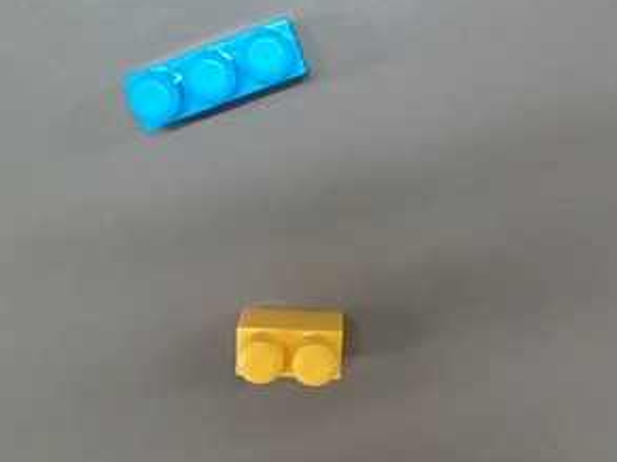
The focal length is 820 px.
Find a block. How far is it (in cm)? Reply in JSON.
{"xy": [259, 60], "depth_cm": 42.5}
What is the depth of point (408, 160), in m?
0.498
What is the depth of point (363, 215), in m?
0.505
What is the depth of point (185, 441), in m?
0.540
